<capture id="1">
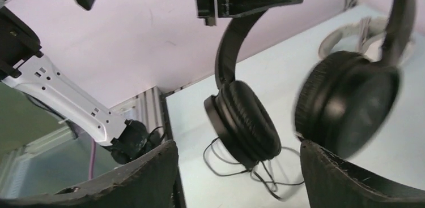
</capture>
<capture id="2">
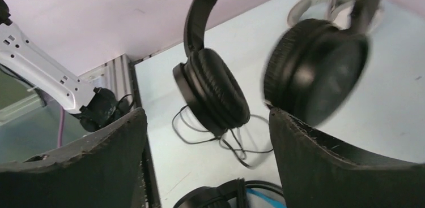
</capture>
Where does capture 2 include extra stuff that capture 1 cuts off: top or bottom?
bottom
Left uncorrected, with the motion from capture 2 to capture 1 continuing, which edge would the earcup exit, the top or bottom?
bottom
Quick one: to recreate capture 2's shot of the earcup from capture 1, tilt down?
yes
